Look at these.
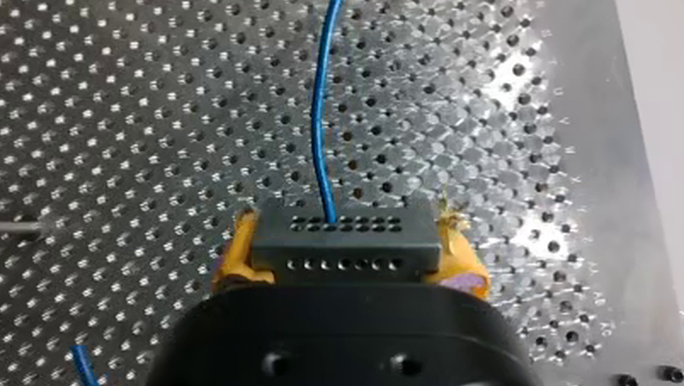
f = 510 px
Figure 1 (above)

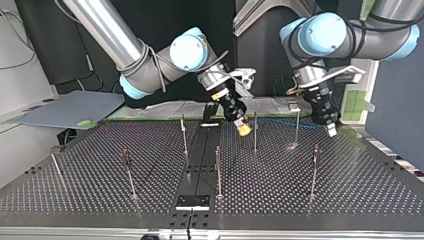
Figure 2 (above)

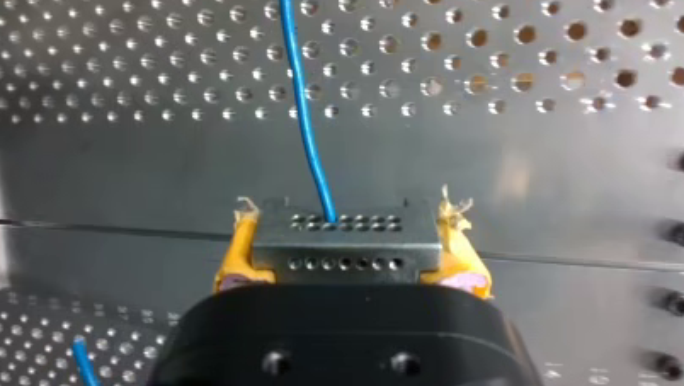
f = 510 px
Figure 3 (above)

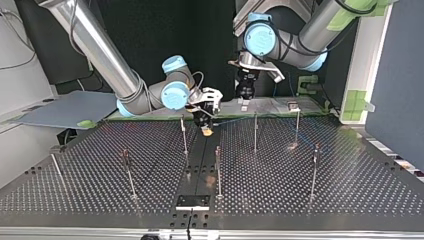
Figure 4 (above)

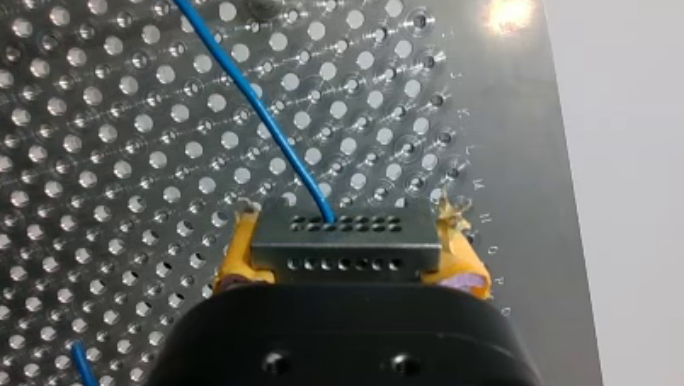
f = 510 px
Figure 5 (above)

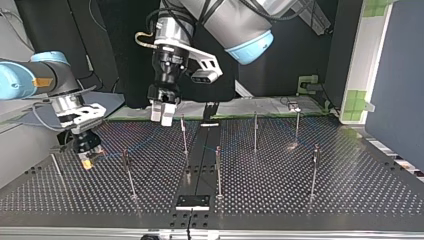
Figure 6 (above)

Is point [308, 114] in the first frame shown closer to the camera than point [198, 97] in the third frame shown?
no
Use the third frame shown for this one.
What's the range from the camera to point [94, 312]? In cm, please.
34.3cm
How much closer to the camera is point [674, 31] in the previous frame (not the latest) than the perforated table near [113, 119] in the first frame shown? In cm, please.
8.6cm
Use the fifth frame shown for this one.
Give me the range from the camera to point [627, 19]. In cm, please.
26.4cm
